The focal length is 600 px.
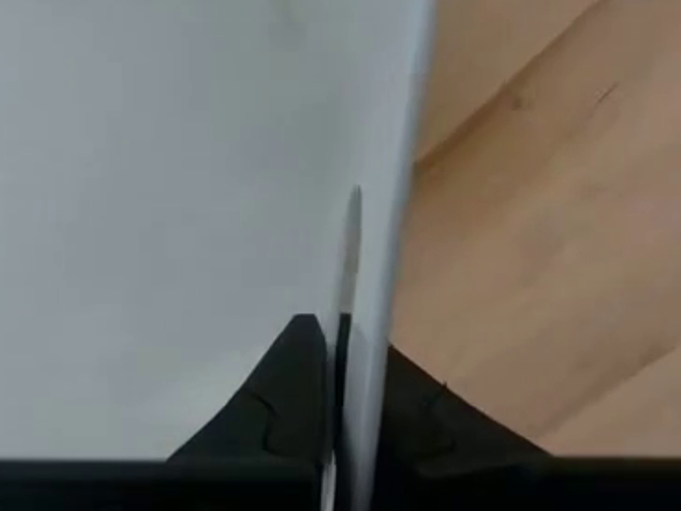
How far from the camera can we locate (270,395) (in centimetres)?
7.2

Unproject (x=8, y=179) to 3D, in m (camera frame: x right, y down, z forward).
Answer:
(-0.131, -0.030, 0.222)

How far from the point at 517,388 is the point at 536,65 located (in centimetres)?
14.9

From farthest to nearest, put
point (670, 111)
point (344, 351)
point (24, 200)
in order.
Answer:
point (670, 111)
point (24, 200)
point (344, 351)

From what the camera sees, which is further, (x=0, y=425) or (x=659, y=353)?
(x=659, y=353)

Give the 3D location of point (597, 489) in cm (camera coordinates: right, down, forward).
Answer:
(1.5, 1.4, 3.7)

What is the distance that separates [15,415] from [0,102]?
12.6cm

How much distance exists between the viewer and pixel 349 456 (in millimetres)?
82

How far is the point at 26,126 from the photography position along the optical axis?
0.724 ft

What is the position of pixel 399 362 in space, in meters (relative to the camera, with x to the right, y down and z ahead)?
(0.008, 0.015, 0.085)

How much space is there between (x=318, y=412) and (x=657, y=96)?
0.25 m

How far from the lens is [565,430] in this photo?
30.2 cm

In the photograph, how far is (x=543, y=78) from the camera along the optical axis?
10.26 inches

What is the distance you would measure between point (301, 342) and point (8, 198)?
186mm

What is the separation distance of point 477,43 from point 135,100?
0.14 meters

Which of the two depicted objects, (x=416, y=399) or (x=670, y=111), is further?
(x=670, y=111)

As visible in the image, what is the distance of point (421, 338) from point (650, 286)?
0.338ft

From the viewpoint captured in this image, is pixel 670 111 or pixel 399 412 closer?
pixel 399 412

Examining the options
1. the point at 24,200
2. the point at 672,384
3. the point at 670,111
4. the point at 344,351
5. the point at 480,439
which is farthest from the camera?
the point at 672,384

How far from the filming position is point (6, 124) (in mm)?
220

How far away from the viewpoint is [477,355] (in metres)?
0.29

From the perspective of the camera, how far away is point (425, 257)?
0.28 metres

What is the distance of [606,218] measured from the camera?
0.903 ft
